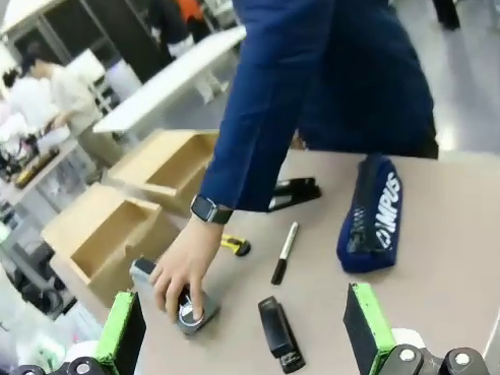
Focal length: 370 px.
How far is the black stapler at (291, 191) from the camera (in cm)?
75.5
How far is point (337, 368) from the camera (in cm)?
43.6
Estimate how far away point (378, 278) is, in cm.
50.7
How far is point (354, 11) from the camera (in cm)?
60.2
